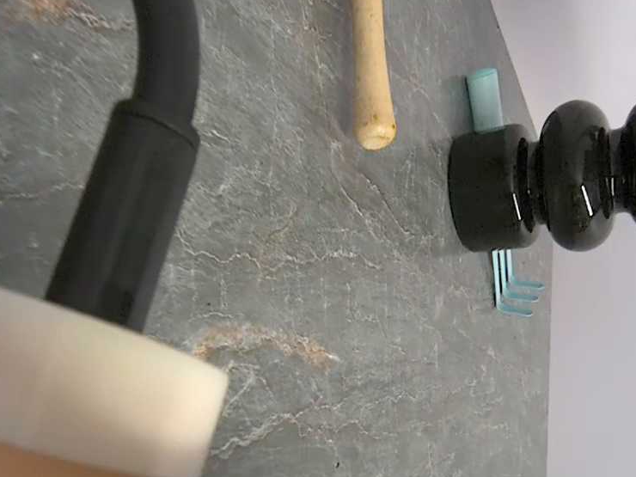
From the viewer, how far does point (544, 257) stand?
0.745 m

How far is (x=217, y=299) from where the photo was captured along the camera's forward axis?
220mm

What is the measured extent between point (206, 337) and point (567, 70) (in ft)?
2.037

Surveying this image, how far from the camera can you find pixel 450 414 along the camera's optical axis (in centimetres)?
41.0

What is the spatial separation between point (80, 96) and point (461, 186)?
31.4 centimetres

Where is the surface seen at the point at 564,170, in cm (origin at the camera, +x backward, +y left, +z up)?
(-40.1, -17.1, 4.2)

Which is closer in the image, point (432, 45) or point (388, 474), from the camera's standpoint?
point (388, 474)

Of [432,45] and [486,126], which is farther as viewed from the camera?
[486,126]

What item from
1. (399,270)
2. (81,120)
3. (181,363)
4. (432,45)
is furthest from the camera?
(432,45)

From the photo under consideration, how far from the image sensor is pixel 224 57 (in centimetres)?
23.9

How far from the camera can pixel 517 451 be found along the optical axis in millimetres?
559

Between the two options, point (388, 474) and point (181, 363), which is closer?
point (181, 363)

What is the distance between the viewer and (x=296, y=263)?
0.869ft

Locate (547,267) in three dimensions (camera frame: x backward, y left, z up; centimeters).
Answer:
(-75.4, -30.6, -3.9)

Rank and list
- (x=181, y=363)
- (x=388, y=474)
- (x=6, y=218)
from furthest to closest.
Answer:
(x=388, y=474)
(x=6, y=218)
(x=181, y=363)

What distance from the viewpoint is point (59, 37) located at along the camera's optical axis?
178 millimetres

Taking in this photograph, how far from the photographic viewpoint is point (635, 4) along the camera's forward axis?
612mm

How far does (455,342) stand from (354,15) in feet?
0.763

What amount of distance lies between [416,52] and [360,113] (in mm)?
140

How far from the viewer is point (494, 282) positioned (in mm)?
520

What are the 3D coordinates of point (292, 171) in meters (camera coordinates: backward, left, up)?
(-0.271, 0.011, 0.027)

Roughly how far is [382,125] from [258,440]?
6.06 inches

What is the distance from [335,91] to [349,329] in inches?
4.57
